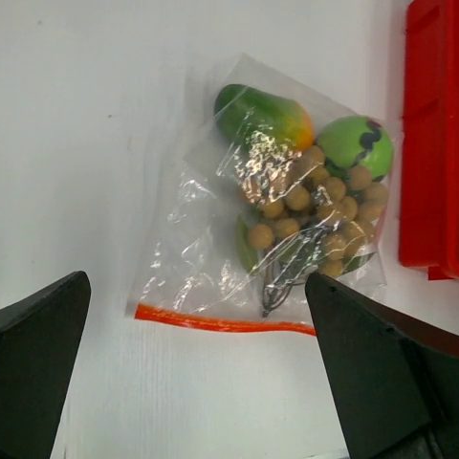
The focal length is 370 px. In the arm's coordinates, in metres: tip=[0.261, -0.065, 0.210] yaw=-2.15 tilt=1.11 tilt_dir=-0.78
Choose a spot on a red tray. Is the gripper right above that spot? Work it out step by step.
Red tray: at (450, 243)
Going straight down, the gripper lands at: (118, 296)
Error right in the picture ≈ 0.334 m
Error up in the picture ≈ 0.061 m
Picture right, in the arm's axes = (cos(yaw), sin(yaw)) = (cos(-2.15), sin(-2.15)) = (-0.547, -0.837)
Picture up, in the arm's axes = (-sin(yaw), cos(yaw)) = (0.837, -0.547)
Move = error right * picture right + error up * picture up = 0.334 * (-0.547, -0.837) + 0.061 * (0.837, -0.547) = (-0.132, -0.313) m
New position = tip + move = (0.261, -0.065) + (-0.132, -0.313) = (0.129, -0.378) m
Length of the move = sqrt((-0.132)^2 + (-0.313)^2) = 0.340 m
Lined up (within 0.02 m)? 0.340 >= 0.02, so no
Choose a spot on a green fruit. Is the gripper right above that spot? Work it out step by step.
Green fruit: at (353, 141)
Going straight down, the gripper lands at: (118, 296)
Error right in the picture ≈ 0.204 m
Error up in the picture ≈ 0.152 m
Picture right, in the arm's axes = (cos(yaw), sin(yaw)) = (cos(-2.15), sin(-2.15)) = (-0.547, -0.837)
Picture up, in the arm's axes = (-sin(yaw), cos(yaw)) = (0.837, -0.547)
Move = error right * picture right + error up * picture up = 0.204 * (-0.547, -0.837) + 0.152 * (0.837, -0.547) = (0.016, -0.254) m
New position = tip + move = (0.261, -0.065) + (0.016, -0.254) = (0.277, -0.319) m
Length of the move = sqrt(0.016^2 + (-0.254)^2) = 0.255 m
Lined up (within 0.02 m)? 0.255 >= 0.02, so no
